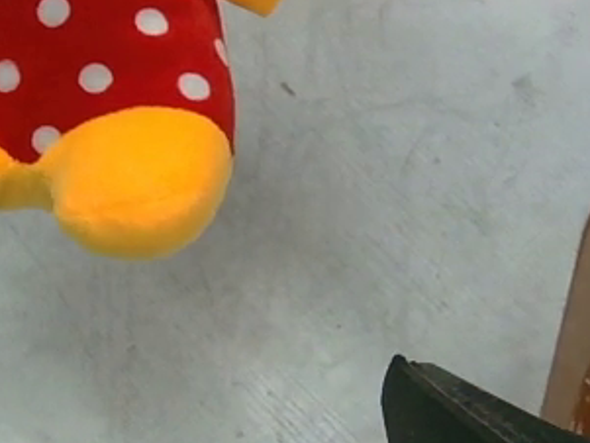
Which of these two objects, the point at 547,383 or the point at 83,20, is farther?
the point at 547,383

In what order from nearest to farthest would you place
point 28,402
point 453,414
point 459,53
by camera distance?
point 453,414 → point 28,402 → point 459,53

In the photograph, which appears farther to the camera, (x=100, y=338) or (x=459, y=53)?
(x=459, y=53)

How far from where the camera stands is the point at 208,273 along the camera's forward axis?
40.4cm

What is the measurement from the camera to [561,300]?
0.411 m

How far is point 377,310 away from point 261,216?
78mm

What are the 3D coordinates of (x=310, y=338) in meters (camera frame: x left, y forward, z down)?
(-0.007, 0.395, 0.059)

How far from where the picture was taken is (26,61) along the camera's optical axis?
18.5 centimetres

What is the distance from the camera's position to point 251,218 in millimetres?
417

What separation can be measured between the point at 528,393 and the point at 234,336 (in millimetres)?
145

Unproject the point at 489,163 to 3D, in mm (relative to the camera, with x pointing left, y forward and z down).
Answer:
(-101, 436, -30)

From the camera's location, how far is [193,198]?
0.172m

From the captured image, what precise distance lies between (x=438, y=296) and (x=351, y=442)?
0.284ft

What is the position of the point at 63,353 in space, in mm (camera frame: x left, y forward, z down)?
(119, 383, 68)

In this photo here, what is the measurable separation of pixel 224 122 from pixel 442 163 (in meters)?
0.258

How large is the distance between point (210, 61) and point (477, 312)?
0.252 m

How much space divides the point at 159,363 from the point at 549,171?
0.752 ft

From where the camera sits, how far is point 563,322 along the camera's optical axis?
1.315 feet

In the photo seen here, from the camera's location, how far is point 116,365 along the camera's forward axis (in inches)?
15.08

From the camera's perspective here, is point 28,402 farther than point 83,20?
Yes

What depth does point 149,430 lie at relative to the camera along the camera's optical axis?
37.2 cm

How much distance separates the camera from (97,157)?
173 mm

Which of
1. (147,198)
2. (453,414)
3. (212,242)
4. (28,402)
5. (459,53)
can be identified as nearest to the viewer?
(453,414)
